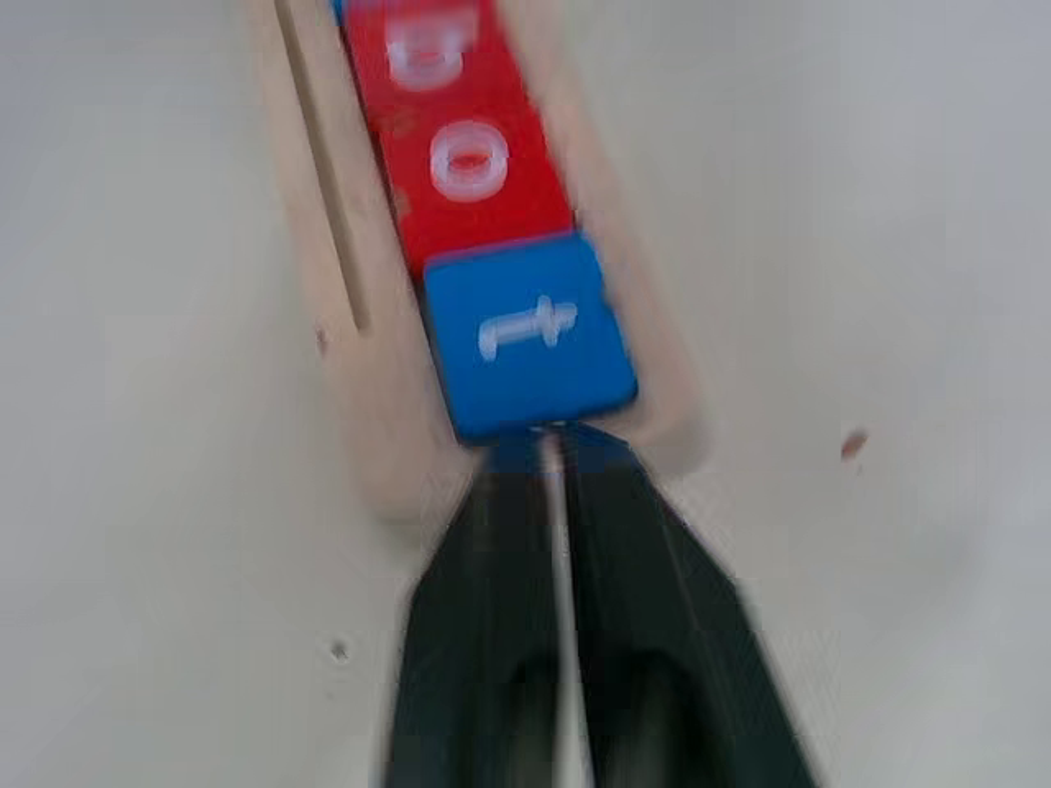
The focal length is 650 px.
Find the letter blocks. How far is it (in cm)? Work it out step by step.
Pixel: (493, 247)
Edges: (398, 227), (562, 181)
Size in the image = √((562 - 398)² + (227 - 181)²) = 170 px
True size ≈ 3.1 cm
Distance = focal length × true size / size in the image = 650 × 3.1 / 170 = 11.9 cm
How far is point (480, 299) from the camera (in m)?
0.11
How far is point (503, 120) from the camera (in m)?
0.12
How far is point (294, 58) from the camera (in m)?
0.13
